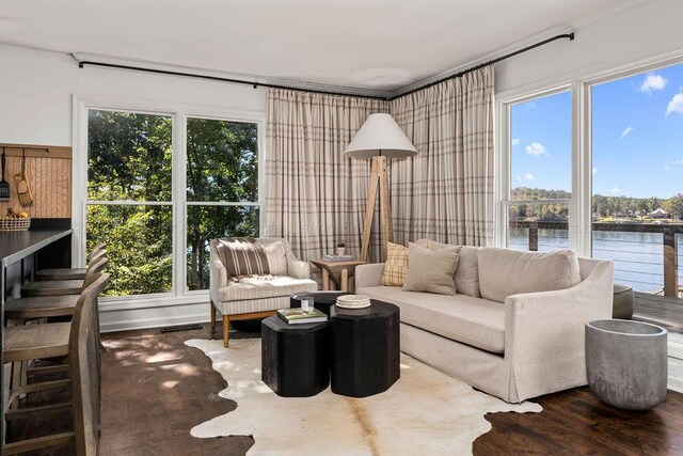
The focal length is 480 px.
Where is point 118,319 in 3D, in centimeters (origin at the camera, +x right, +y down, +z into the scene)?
(-214, 88, 457)

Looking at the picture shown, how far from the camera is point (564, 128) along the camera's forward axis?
393 cm

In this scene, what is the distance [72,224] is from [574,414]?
14.2 feet

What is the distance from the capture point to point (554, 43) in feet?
12.6

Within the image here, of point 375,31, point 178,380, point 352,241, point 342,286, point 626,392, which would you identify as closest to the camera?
point 626,392

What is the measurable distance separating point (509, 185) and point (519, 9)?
1.57m

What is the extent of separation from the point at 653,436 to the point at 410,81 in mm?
4029

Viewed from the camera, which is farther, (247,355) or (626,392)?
(247,355)

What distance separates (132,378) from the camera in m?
3.22

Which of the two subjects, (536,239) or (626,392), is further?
(536,239)

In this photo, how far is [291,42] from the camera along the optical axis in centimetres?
404

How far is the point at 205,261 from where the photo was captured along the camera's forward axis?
16.5 feet

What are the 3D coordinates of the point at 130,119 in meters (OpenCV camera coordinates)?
(-2.10, -1.08, 4.73)

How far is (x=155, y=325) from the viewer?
470cm

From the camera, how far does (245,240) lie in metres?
4.76

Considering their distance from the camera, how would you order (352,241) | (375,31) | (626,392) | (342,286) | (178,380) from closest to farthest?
(626,392), (178,380), (375,31), (342,286), (352,241)

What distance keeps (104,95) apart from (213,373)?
2.90 meters

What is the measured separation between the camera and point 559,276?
3131 mm

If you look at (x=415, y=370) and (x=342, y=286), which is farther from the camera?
(x=342, y=286)

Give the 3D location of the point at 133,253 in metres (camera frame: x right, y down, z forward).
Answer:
(-2.08, 0.26, 4.75)

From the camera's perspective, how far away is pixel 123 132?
4.70 m

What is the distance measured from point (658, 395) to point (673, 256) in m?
1.06

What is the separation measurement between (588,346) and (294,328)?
175 cm
